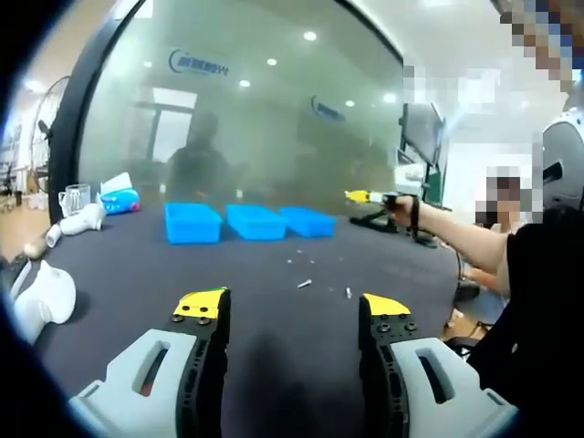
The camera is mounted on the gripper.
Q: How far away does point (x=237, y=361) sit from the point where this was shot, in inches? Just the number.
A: 4.9
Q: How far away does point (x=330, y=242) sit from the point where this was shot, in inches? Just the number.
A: 21.1
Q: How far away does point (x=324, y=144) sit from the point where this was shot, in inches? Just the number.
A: 35.2
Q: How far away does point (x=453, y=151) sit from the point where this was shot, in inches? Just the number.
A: 67.5
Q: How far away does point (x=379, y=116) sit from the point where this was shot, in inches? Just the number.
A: 43.8
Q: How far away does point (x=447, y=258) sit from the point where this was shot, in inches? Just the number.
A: 20.1
